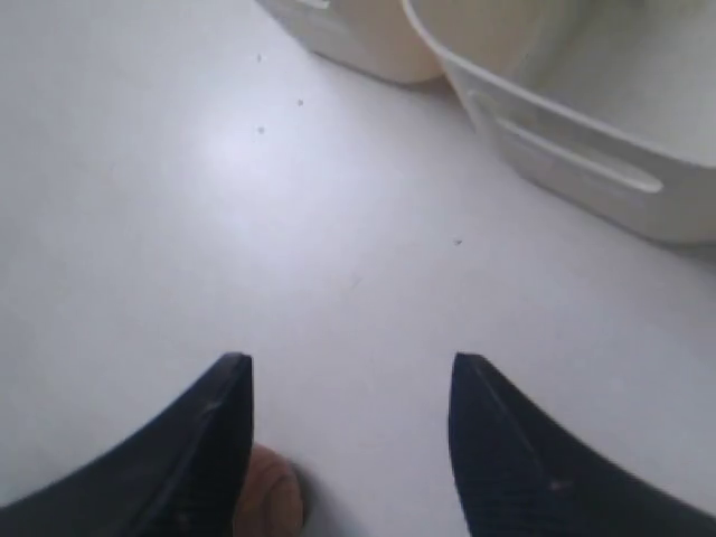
Q1. How far would I have to move to get from the surface at (x=252, y=122) to the surface at (x=671, y=394) in a straight line (cm)?
A1. It's about 31.2cm.

Q2. Say whether the surface at (x=24, y=235) sits closer to the lens than the surface at (x=651, y=152) does.
A2. no

Q3. I'd like the distance from the camera to the surface at (x=501, y=351). I need it in cm.
A3. It's about 30.4cm away.

Q4. The surface at (x=252, y=122) vs the surface at (x=671, y=394): how much deeper into the scene is the first (cm)?
A4. 13.4cm behind.

Q5. the depth at the surface at (x=101, y=368) (cm)?
A5. Close to 40.1cm.

Q6. What's the camera's distance to the surface at (x=228, y=102) (cm)?
A6. About 41.8cm.

